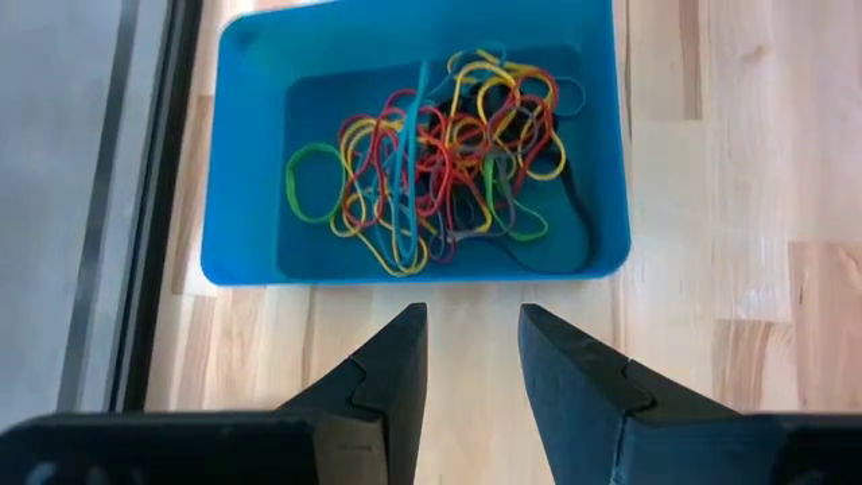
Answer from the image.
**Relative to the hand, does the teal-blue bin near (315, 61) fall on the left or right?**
left

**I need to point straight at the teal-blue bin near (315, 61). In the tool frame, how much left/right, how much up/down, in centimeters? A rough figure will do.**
11 to the left and 8 up

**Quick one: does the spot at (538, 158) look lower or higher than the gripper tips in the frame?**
higher

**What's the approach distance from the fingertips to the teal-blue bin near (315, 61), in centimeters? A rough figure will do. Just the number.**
27

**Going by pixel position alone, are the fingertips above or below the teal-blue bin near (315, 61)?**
below

